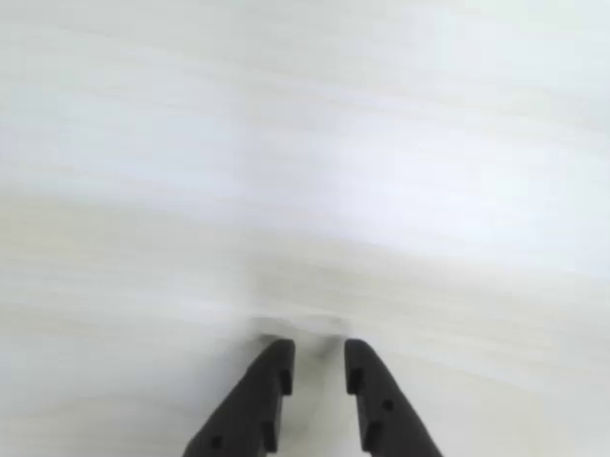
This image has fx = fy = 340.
(1) Quick sanity check: the surface at 33,360 more than 20 centimetres out from the camera?
[A] Yes [B] No
Solution: B
(2) Work out how far the surface at 186,350 is from the surface at 33,360.
[A] 2 centimetres [B] 3 centimetres [C] 6 centimetres
Solution: C
(3) please estimate depth for the surface at 577,327
[A] 24 centimetres [B] 14 centimetres
Solution: B
(4) Estimate how far from the lens the surface at 406,288 is.
[A] 9 centimetres [B] 13 centimetres
Solution: B
(5) depth of the surface at 576,394
[A] 13 centimetres [B] 4 centimetres [C] 7 centimetres [D] 26 centimetres
Solution: A
(6) camera to the surface at 186,350 distance pls
[A] 12 centimetres [B] 6 centimetres [C] 3 centimetres
Solution: A
(7) Let me know the depth of the surface at 452,436.
[A] 21 centimetres [B] 13 centimetres [C] 8 centimetres [D] 5 centimetres
Solution: B
